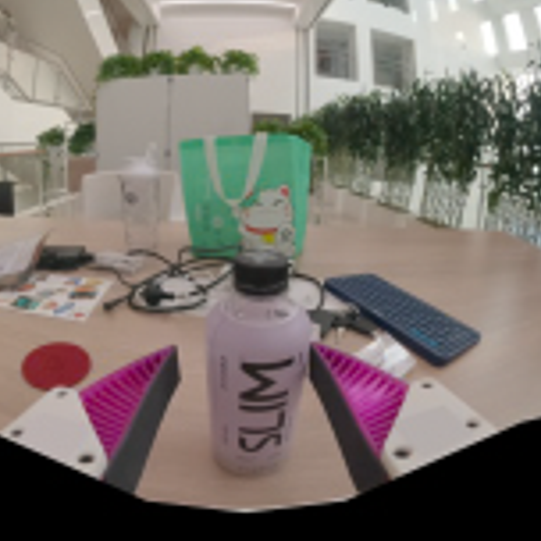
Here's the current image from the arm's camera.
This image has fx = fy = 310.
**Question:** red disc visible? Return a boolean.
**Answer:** true

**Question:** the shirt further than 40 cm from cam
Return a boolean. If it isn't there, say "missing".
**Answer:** missing

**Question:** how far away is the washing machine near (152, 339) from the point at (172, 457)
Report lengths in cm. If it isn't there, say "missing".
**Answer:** missing

